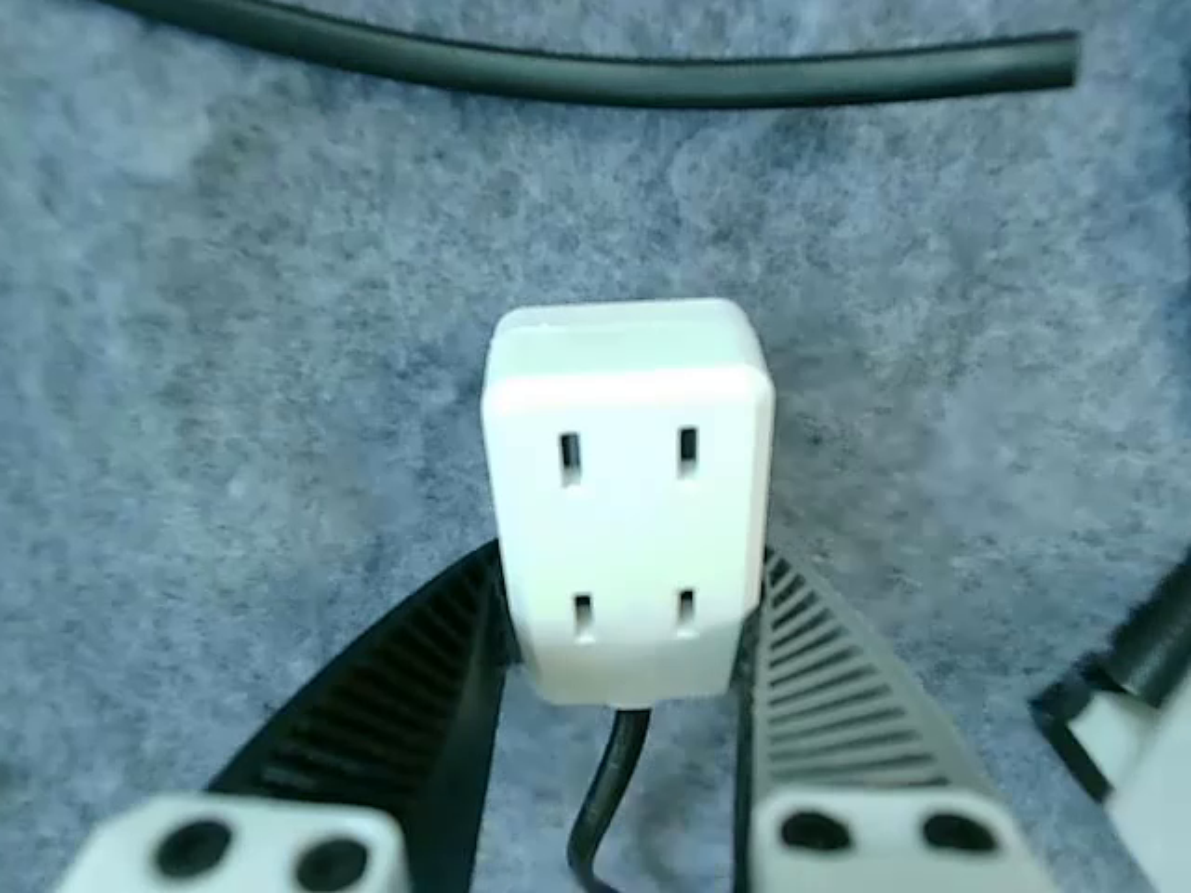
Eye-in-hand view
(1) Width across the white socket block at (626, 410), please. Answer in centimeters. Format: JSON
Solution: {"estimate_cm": 3}
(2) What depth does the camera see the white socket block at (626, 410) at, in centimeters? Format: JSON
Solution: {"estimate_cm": 9}
